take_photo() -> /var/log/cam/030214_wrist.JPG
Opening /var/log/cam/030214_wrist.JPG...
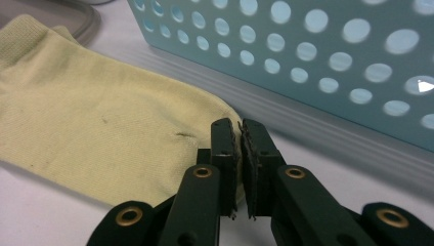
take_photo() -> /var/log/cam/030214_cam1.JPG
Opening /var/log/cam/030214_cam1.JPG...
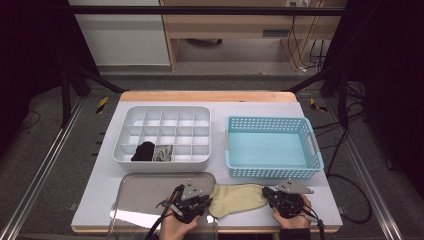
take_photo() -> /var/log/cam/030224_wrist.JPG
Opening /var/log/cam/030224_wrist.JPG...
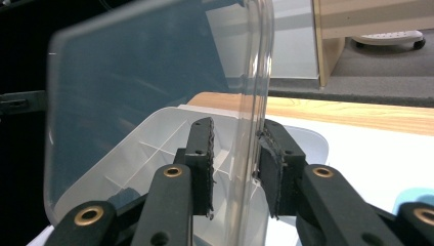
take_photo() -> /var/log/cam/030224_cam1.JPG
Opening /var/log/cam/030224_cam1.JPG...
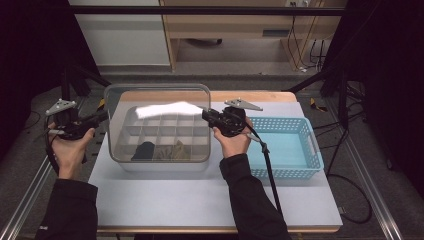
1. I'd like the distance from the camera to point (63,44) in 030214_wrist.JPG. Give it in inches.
Somewhere near 5.8 in.
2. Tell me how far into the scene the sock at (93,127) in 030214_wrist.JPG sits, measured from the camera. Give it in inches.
Close to 4.4 in.
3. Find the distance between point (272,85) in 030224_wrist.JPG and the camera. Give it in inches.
Roughly 63.8 in from the viewpoint.
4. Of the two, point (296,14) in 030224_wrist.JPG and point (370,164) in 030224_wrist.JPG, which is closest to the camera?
That would be point (370,164) in 030224_wrist.JPG.
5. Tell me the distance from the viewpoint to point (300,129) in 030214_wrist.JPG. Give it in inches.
Somewhere near 4.8 in.
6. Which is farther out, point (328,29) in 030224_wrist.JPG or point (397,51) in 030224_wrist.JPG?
That's point (397,51) in 030224_wrist.JPG.
